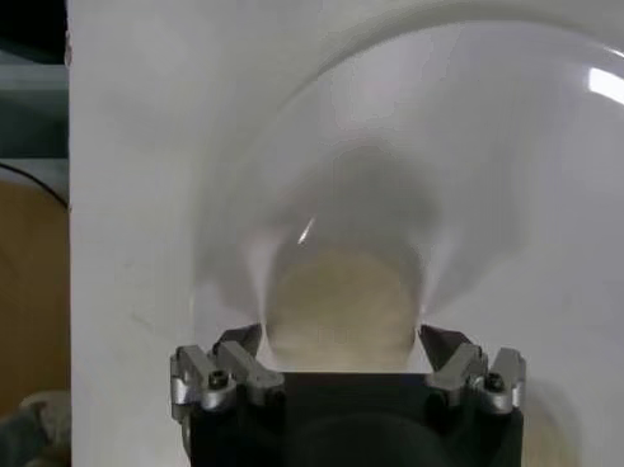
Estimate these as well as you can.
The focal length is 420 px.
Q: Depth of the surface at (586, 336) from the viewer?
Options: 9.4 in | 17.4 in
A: 9.4 in
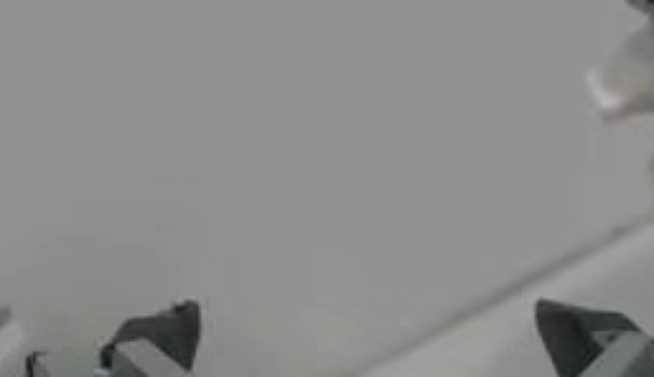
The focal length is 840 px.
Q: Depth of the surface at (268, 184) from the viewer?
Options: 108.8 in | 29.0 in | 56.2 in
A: 29.0 in
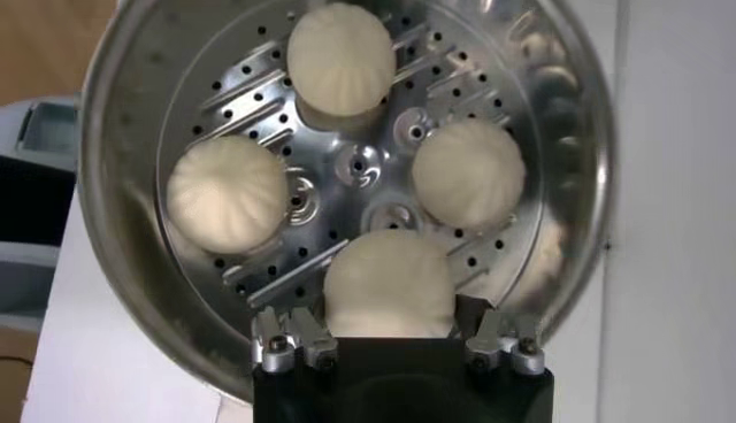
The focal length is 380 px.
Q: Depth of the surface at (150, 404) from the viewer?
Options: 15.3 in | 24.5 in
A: 15.3 in
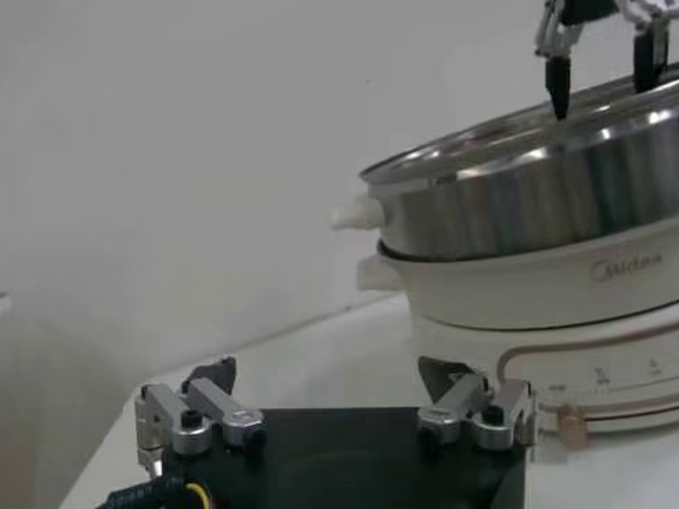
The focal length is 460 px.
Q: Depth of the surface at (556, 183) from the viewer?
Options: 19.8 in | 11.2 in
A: 11.2 in
